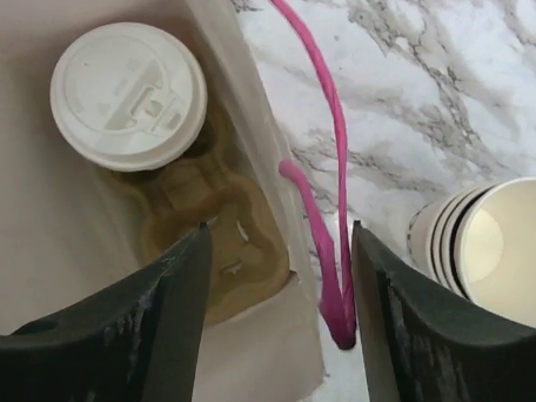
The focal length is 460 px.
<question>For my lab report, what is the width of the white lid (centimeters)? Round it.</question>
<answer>It measures about 9 cm.</answer>
